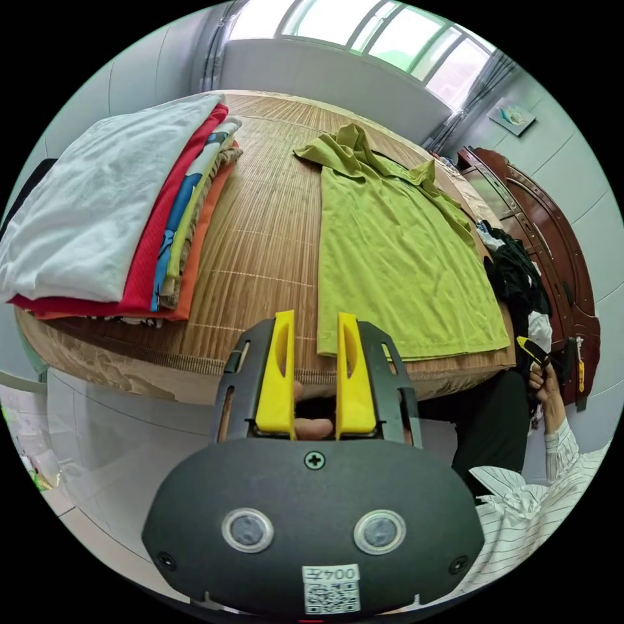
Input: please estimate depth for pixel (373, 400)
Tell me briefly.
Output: From the viewpoint of this photo, pixel (373, 400) is 7.0cm away.
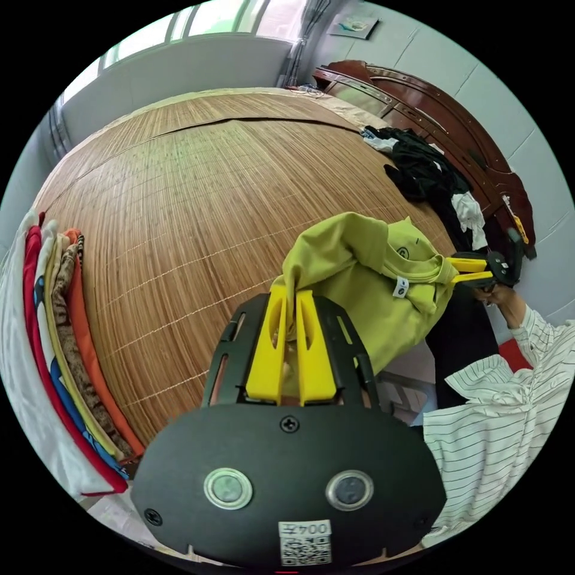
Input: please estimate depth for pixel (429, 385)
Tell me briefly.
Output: From the viewpoint of this photo, pixel (429, 385) is 43.4cm away.
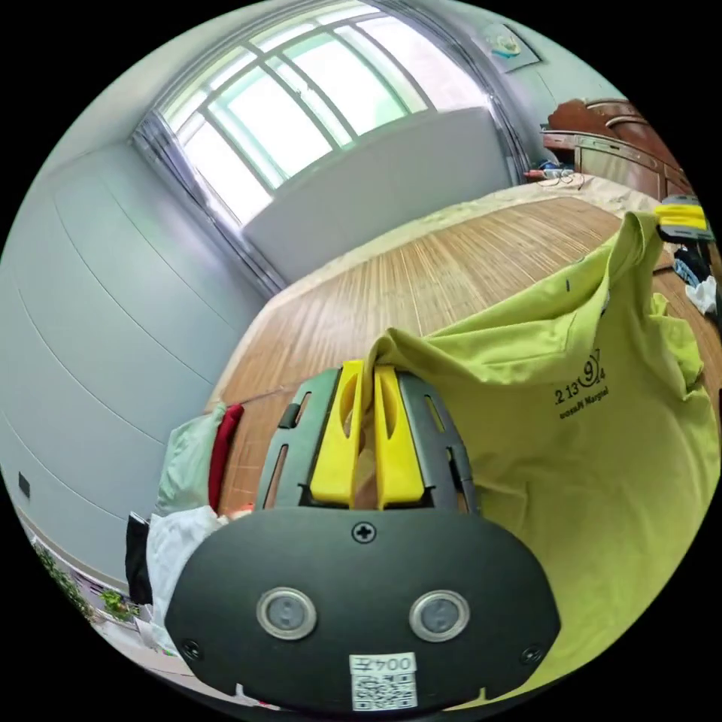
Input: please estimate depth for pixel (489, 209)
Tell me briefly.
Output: From the viewpoint of this photo, pixel (489, 209) is 73.9cm away.
